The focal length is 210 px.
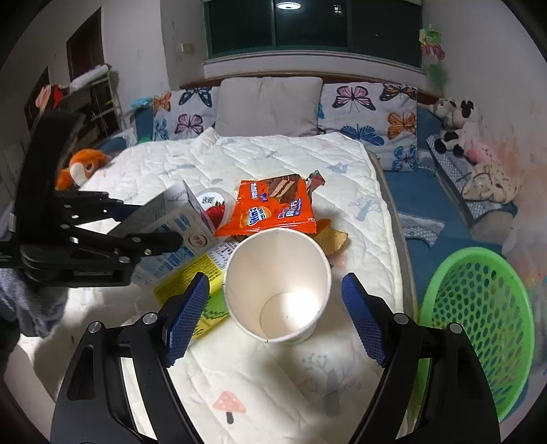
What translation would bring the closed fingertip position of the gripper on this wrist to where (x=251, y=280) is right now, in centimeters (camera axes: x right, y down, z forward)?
(-1.8, 0.7, 2.0)

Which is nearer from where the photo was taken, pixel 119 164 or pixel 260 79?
pixel 119 164

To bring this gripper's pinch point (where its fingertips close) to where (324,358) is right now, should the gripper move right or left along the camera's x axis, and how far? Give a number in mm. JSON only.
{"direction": "right", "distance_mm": 41}

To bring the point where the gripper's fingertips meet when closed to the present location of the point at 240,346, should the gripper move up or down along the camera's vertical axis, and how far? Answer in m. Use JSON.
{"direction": "down", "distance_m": 0.077}

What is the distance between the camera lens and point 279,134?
1.021 metres

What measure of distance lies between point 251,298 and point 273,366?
0.069 metres

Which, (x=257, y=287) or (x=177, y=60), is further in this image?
(x=177, y=60)

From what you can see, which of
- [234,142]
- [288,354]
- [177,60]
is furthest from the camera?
[177,60]

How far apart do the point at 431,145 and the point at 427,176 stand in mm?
200

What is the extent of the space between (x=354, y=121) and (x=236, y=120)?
628 mm

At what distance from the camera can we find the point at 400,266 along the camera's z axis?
0.731ft

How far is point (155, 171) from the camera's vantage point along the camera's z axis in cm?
42.6

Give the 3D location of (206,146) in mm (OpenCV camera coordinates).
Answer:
(-173, -188, 490)

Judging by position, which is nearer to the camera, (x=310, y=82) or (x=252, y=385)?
(x=252, y=385)

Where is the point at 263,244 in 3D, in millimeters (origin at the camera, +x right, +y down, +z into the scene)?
(-8, 17, 149)

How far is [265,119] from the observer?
3.317ft

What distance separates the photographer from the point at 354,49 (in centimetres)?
130.1

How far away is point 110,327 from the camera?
6.49 inches

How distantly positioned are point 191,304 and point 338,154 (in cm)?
41.9

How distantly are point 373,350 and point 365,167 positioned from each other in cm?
37.3

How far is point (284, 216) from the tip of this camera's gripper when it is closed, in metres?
0.060

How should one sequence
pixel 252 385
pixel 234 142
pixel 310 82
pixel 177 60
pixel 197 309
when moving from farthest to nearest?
pixel 177 60 > pixel 310 82 > pixel 234 142 > pixel 252 385 > pixel 197 309

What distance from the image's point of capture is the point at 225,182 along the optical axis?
1.185ft

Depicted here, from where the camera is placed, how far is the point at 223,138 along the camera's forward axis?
542mm

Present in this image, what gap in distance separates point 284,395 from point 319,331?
2.65 inches

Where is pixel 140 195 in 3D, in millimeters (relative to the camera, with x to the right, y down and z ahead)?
(-271, -49, 359)

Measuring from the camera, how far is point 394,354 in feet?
0.175
